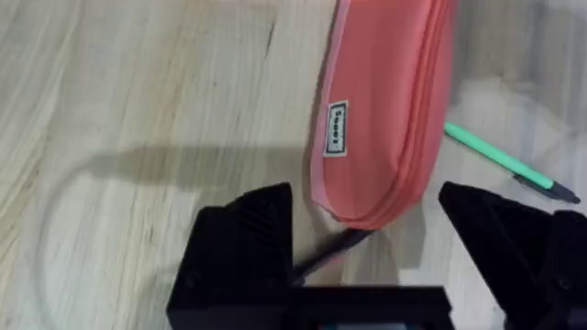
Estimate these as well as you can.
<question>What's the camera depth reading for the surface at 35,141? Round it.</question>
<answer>By my estimate, the surface at 35,141 is 9 in from the camera.</answer>
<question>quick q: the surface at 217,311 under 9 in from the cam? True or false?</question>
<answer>True</answer>
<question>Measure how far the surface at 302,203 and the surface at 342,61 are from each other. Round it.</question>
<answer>The real-world distance between the surface at 302,203 and the surface at 342,61 is approximately 4 in.</answer>
